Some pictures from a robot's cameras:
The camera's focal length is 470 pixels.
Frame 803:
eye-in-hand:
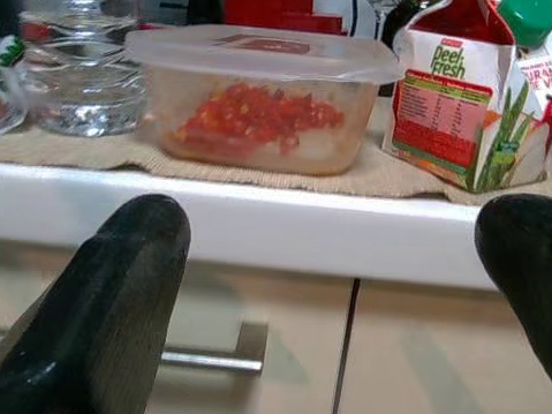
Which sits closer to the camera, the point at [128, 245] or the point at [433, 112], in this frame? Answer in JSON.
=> {"value": "point at [128, 245]"}
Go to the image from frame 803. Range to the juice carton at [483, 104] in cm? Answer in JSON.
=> {"value_cm": 21.2}
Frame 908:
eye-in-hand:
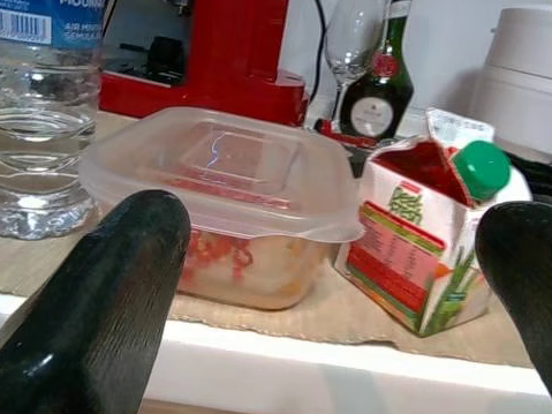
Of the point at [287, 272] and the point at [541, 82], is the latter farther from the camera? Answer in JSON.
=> {"value": true}
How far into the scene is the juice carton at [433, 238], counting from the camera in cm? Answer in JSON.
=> {"value_cm": 22.6}
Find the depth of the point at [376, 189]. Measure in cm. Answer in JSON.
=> {"value_cm": 24.8}
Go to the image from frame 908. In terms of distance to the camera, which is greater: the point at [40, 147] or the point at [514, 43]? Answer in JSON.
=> {"value": "point at [514, 43]"}
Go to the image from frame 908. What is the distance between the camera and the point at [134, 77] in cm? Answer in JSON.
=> {"value_cm": 51.6}
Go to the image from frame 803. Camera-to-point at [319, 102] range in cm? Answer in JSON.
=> {"value_cm": 20.9}
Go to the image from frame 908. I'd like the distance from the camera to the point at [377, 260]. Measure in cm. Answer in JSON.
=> {"value_cm": 25.0}
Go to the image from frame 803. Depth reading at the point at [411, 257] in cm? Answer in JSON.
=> {"value_cm": 21.5}
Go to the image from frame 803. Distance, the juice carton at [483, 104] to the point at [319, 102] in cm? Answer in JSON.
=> {"value_cm": 7.8}
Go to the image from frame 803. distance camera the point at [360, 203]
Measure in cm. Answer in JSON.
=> {"value_cm": 21.4}
